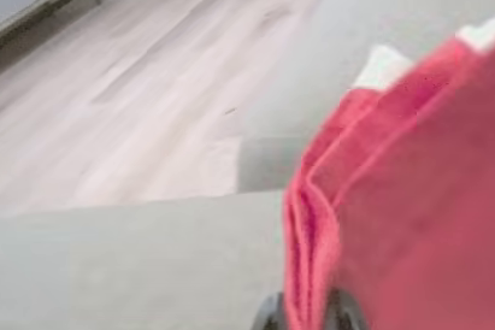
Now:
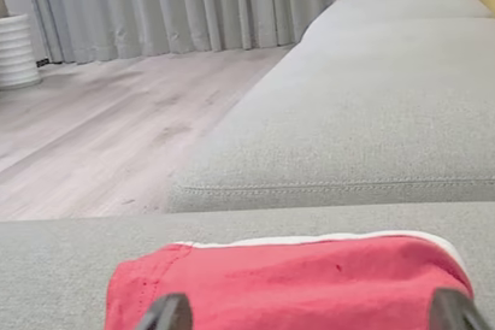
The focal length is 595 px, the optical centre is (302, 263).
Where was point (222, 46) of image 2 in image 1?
out of view
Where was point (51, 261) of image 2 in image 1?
[75, 310]
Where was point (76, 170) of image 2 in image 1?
[179, 76]
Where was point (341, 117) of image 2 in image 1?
[454, 13]
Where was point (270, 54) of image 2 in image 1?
out of view
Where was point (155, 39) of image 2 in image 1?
out of view
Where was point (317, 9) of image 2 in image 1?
out of view
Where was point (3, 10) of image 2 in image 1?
out of view
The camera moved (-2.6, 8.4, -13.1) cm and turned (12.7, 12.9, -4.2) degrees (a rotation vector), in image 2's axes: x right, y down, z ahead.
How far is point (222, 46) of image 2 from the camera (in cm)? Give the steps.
Match in image 1: out of view, so can't triangulate
Estimated depth ~ 363.9 cm
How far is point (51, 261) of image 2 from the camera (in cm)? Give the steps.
Match in image 1: (75, 310)
Lens distortion: small
Corrected for the turn = (75, 310) rotated by (-12.7, -12.9, 4.2) degrees = (-120, 437)
Disparity in y = 437 - 261 = 176 px
Pixels from centre = 437 - 263 = 174 px
Depth = (focal length * move down - pixels from centre * move ahead) / disparity = (595 * 8.4 - 174 * (-13.1)) / 176 = (4998 - (-2279.4)) / 176 = 7277.4 / 176 = 41.3 cm
